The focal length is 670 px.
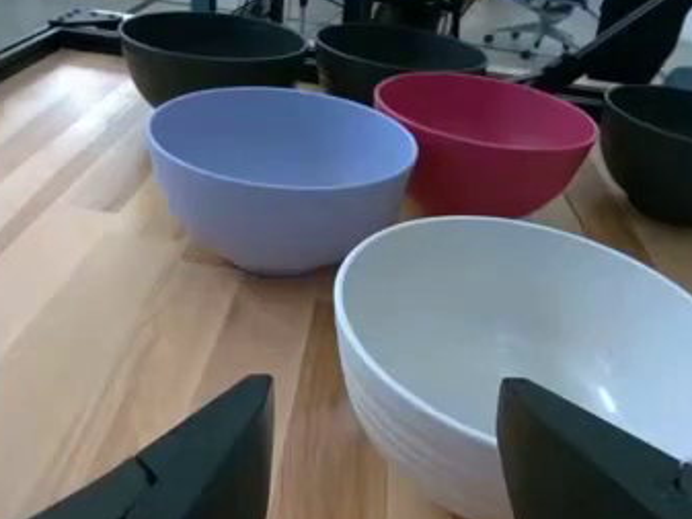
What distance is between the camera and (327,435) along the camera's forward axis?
280 mm

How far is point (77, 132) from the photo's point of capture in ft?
1.73

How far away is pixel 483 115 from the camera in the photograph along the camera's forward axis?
52.6 centimetres

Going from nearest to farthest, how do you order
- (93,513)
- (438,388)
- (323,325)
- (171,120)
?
1. (93,513)
2. (438,388)
3. (323,325)
4. (171,120)

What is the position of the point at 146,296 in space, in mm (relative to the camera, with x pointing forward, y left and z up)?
(351, 106, -20)

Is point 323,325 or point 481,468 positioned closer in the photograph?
point 481,468

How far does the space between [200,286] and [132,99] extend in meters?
0.31

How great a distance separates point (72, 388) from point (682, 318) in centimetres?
25.7

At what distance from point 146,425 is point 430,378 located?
0.410 ft

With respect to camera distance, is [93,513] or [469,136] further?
[469,136]

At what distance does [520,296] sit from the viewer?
31.6cm

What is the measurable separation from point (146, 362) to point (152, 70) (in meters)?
0.27

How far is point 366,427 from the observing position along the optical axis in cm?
23.6

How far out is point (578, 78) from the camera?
727mm

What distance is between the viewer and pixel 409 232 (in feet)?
0.98

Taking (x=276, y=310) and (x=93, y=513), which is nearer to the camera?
(x=93, y=513)

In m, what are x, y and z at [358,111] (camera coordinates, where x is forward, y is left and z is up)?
(0.424, -0.007, 0.092)

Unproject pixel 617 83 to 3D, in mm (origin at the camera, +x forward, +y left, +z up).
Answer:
(717, -287, 187)

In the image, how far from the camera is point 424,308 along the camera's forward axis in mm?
310

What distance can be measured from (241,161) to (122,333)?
6.13 inches

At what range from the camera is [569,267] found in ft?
1.00

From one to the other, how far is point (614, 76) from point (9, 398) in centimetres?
66.1

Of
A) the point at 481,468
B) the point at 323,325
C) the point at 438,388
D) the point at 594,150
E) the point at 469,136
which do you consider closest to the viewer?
the point at 481,468
